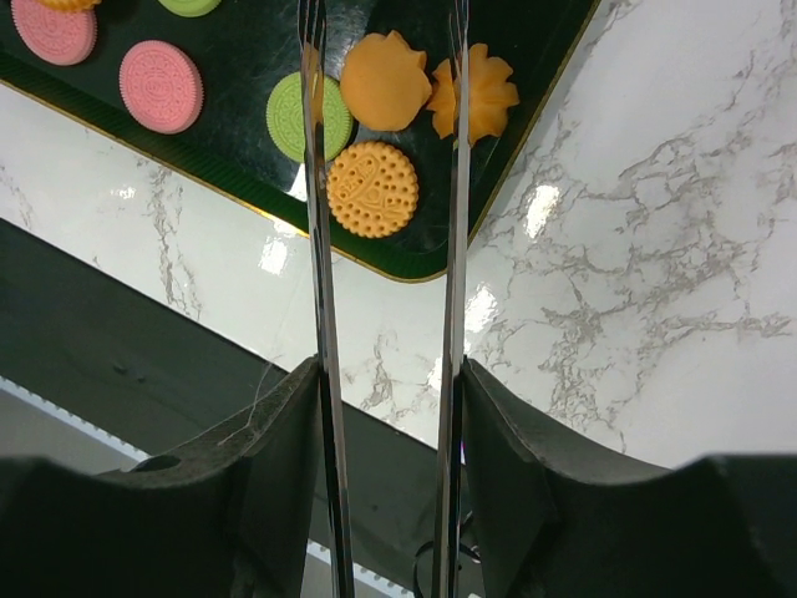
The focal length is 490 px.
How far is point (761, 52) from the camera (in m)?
0.209
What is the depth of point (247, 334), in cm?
30.4
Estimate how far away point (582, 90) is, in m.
0.226
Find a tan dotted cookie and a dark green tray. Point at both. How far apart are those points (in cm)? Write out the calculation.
Tan dotted cookie: pixel (371, 181), depth ≈ 24.2 cm
Dark green tray: pixel (242, 46), depth ≈ 24.2 cm
Offset across the image ≈ 9.4 cm
Depth offset = 24.2 − 24.2 = 0.0 cm
Distance = √(offset across the image² + depth offset²) = √(9.4² + 0.0²) = 9.4 cm
